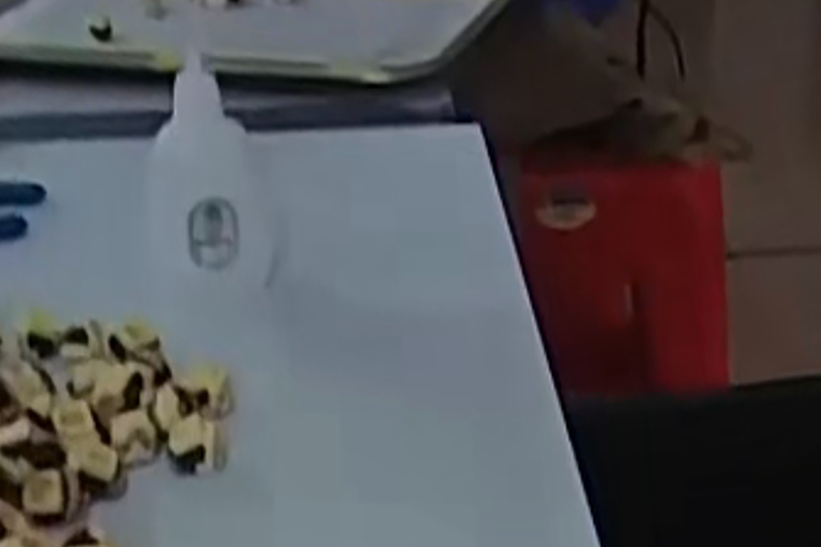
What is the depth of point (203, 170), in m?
0.51
